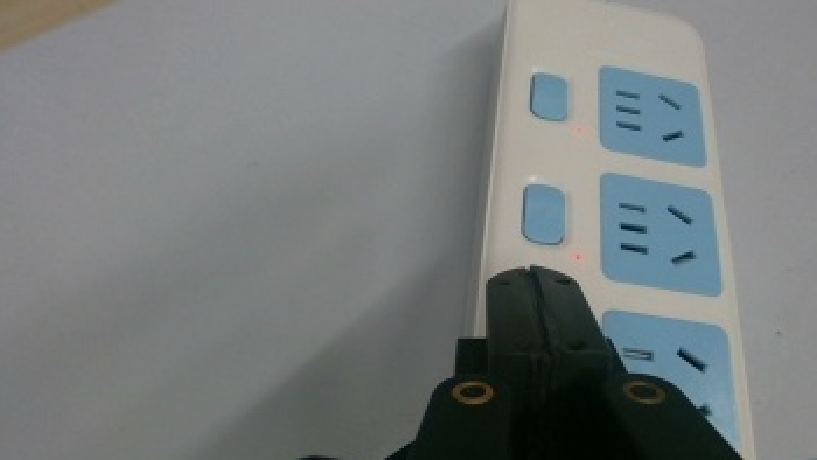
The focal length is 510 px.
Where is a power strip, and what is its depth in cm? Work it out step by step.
Location: (605, 173)
Opposite edges: (479, 231), (727, 231)
Size in pixels = 727 - 479 = 248 px
Physical size: about 7.2 cm
Distance = focal length * physical size / size in pixels = 510 * 7.2 / 248 = 14.8 cm
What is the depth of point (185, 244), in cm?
14.6
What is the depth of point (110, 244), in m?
0.14
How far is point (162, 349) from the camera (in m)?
0.13
